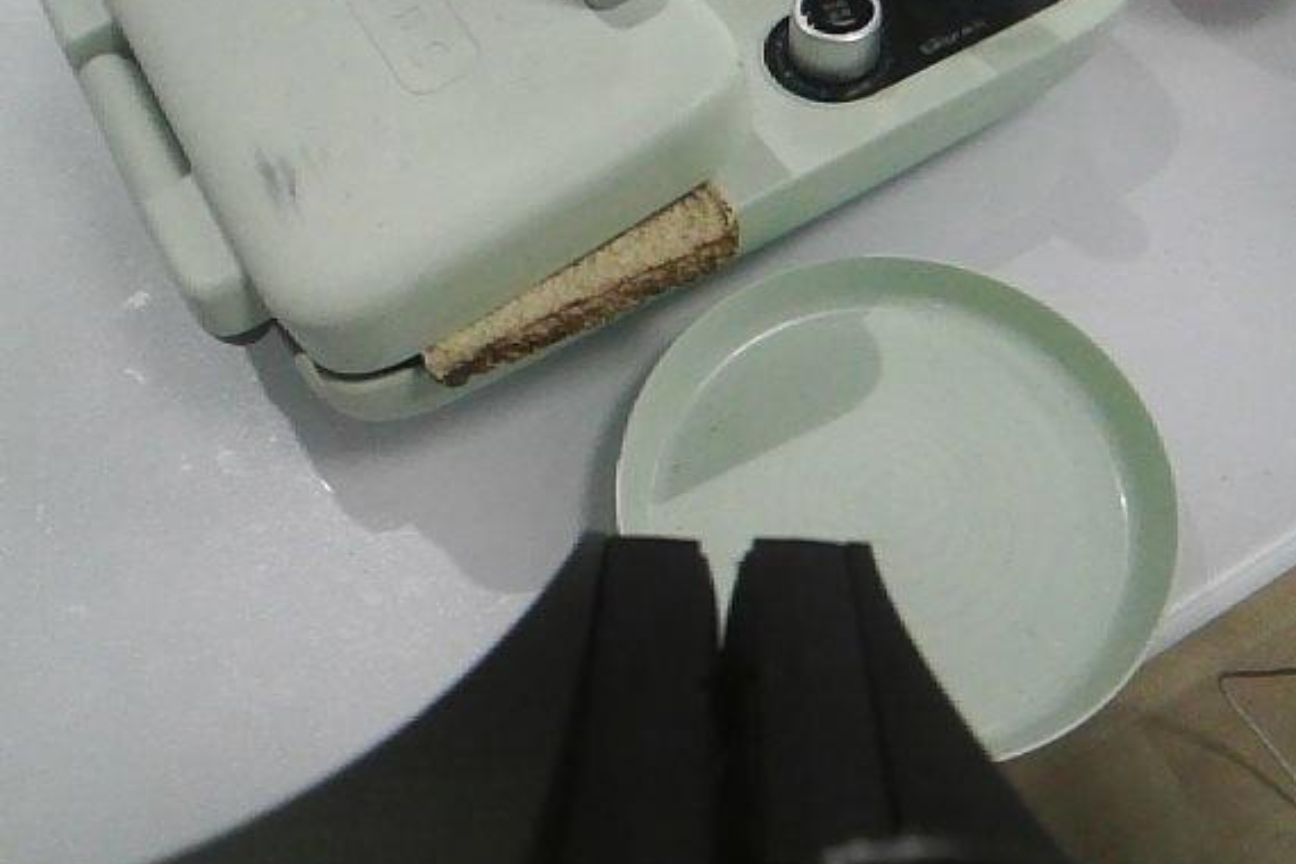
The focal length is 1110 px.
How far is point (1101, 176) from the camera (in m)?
0.461
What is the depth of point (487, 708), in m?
0.083
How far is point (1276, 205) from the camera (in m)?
0.452
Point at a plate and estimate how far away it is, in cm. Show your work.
Pixel: (901, 408)
Edge pixels: (683, 336), (1160, 613)
Apparent span = √((1160 − 683)² + (613 − 336)²) = 552 px
True span ≈ 18.1 cm
Distance from the camera = focal length × true span / apparent span = 1110 × 18.1 / 552 = 36.4 cm
